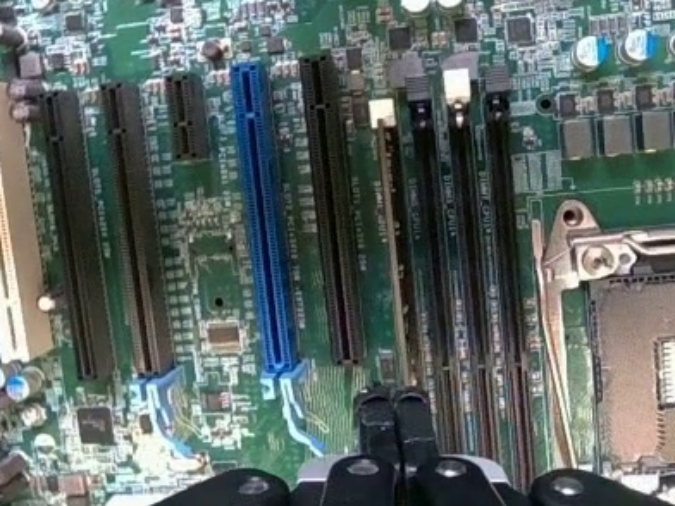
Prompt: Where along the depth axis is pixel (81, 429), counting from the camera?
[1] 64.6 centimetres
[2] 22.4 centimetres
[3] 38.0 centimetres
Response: [2]

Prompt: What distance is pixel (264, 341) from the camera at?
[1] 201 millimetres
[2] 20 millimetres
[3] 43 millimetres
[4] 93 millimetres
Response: [1]

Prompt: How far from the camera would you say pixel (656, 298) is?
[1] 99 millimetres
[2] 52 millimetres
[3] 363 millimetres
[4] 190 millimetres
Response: [4]

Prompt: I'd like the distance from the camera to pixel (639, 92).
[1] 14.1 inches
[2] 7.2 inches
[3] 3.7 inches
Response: [2]

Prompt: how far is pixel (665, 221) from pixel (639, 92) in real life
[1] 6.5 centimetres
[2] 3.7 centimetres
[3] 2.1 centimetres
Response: [2]

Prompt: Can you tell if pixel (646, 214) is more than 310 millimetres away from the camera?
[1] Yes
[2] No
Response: [2]

